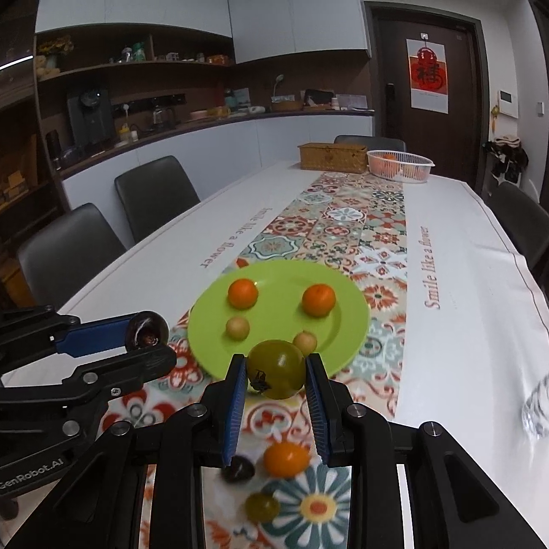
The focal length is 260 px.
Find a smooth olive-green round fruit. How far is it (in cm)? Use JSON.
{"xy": [277, 370], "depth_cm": 10.5}
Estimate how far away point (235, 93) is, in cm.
183.8
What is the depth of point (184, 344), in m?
0.308
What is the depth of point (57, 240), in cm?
63.3
